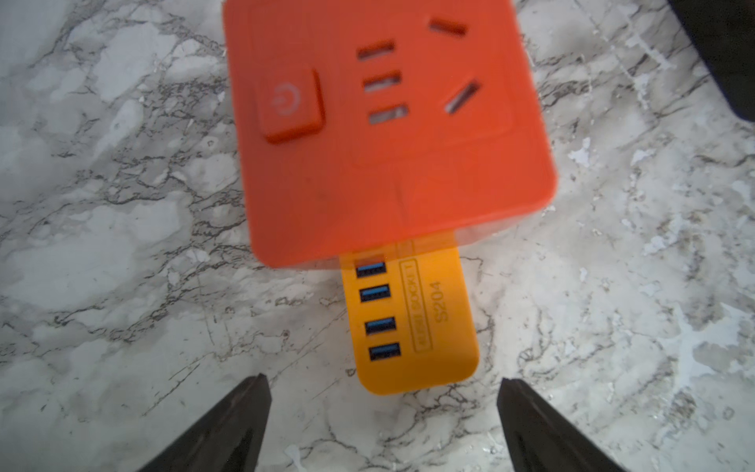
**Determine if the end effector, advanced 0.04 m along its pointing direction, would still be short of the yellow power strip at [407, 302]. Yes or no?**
no

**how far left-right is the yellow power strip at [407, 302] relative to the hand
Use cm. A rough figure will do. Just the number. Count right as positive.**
1

